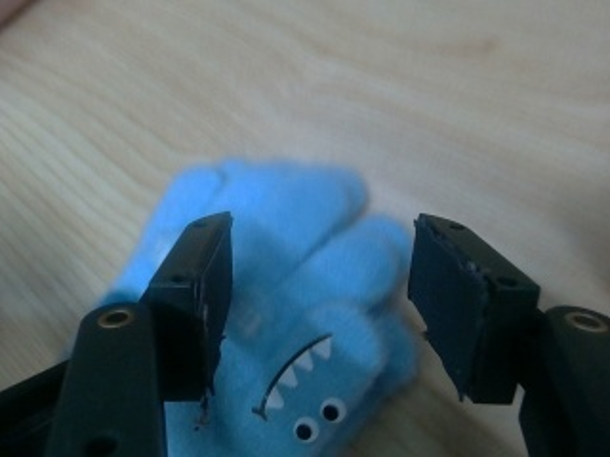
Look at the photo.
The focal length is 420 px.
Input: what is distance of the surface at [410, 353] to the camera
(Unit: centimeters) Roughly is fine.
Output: About 11 cm.
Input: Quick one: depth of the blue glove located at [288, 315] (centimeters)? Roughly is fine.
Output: About 9 cm.
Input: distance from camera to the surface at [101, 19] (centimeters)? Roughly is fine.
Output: About 20 cm.
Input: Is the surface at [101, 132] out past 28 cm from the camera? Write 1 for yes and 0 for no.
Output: 0
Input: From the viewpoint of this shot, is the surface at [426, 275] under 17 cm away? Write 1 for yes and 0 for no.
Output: 1
